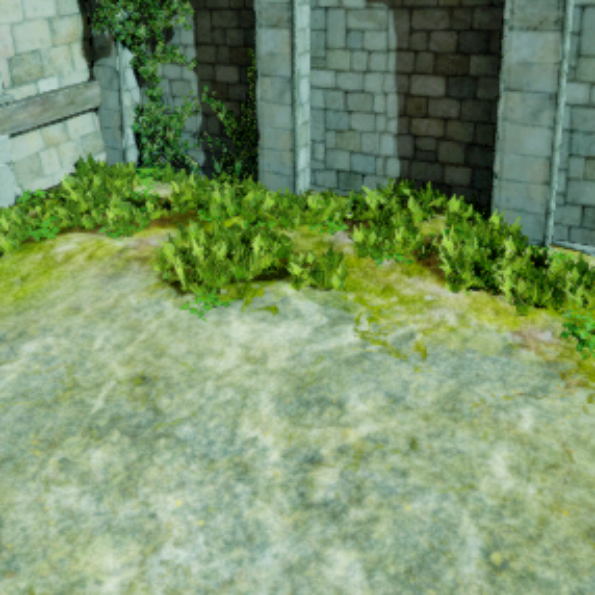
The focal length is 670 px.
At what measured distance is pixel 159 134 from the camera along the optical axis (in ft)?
38.8

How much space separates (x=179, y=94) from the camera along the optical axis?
454 inches

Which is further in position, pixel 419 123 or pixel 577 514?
pixel 419 123

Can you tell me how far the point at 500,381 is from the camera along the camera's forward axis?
6.47 meters

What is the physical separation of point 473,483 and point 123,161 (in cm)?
894

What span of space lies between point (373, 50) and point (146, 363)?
18.3 feet

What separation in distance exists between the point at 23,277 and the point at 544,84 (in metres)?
7.21

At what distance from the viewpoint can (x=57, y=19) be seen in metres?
10.8

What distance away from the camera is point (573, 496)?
17.7ft

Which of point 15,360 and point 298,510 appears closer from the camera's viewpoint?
point 298,510

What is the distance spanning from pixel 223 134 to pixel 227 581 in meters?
7.91

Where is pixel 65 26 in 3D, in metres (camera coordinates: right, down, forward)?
(-4.22, -4.90, 11.04)

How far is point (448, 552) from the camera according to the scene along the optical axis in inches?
201

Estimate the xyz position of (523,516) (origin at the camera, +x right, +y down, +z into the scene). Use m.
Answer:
(1.54, 1.45, 5.27)

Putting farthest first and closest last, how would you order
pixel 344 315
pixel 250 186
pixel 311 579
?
pixel 250 186 → pixel 344 315 → pixel 311 579

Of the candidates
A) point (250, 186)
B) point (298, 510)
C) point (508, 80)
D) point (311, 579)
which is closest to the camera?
point (311, 579)

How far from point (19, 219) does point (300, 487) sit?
6.35m

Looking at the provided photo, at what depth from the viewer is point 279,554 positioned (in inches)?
209

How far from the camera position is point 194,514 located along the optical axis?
18.6ft

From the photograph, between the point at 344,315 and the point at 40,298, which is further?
the point at 40,298

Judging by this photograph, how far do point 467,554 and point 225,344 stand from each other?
317 cm

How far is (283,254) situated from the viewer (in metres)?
8.49

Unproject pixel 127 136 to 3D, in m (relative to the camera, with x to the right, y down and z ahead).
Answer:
(-3.21, -3.04, 11.99)
